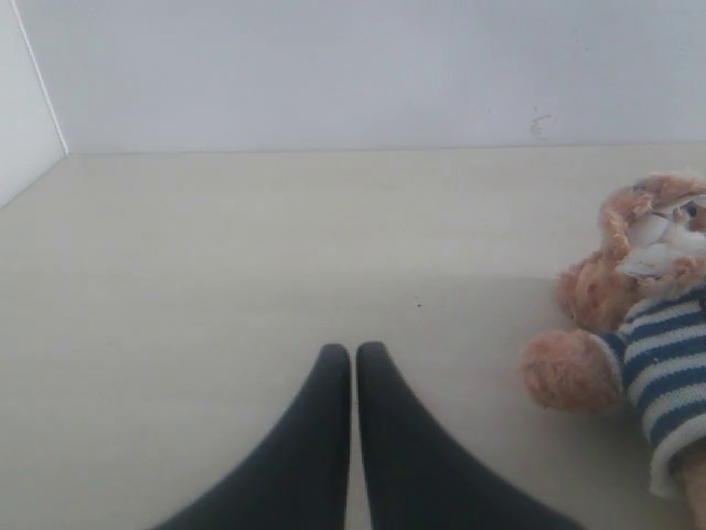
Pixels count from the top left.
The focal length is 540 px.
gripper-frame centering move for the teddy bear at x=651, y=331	Right 16 cm / down 8 cm.
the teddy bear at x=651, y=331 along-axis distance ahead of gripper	16 cm.
